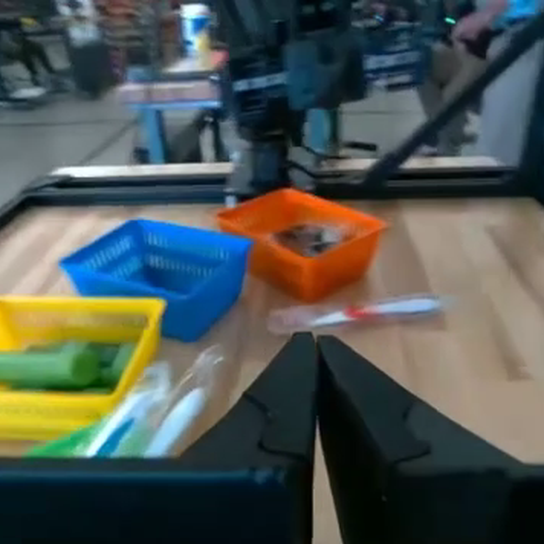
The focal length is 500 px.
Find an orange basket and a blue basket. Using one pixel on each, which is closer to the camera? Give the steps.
Orange basket: at (307, 277), depth ≈ 44.5 cm
Blue basket: at (171, 262), depth ≈ 51.2 cm
Comparison: 44.5 < 51.2
Closer to the camera: orange basket
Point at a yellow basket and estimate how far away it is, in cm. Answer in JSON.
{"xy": [19, 321], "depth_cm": 40.0}
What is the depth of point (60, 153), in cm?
341.7
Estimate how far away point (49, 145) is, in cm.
360.0
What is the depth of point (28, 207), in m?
0.71
